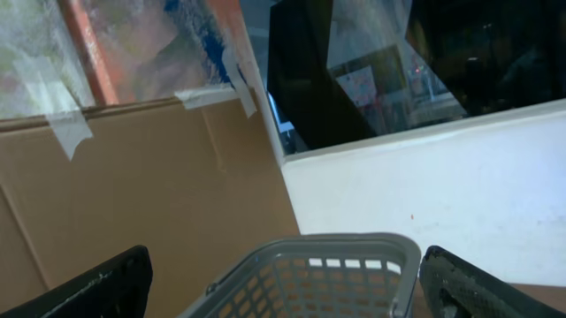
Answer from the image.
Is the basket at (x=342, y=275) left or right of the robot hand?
Right.
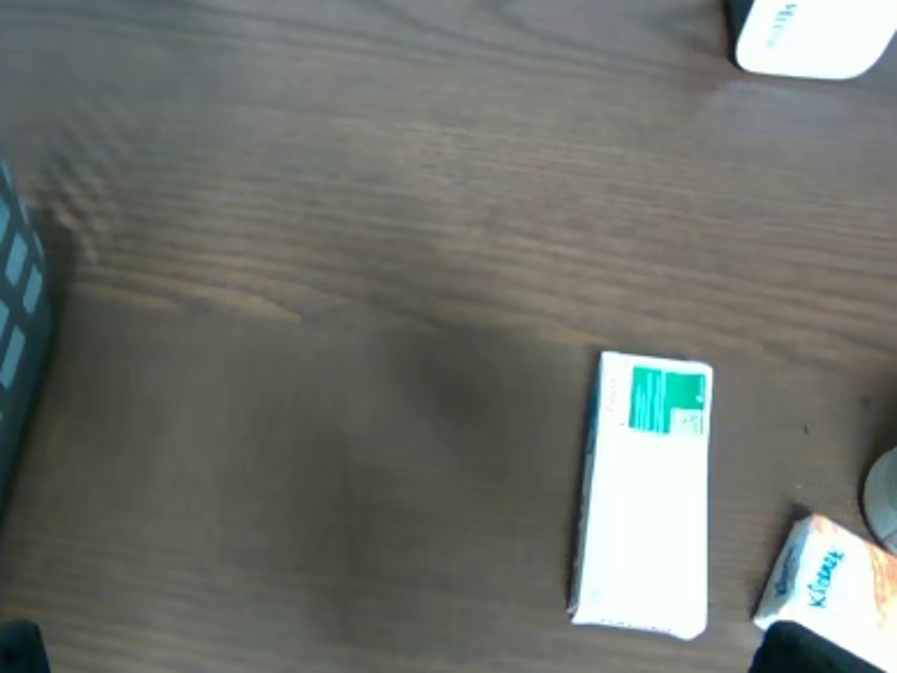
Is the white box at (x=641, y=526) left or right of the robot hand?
Right.
